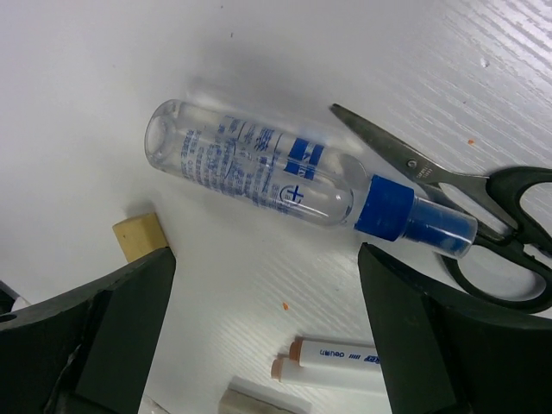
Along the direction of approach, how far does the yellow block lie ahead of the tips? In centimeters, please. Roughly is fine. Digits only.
2

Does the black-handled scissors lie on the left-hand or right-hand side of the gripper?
right

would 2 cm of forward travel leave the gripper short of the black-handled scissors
nope

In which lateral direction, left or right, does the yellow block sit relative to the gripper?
left

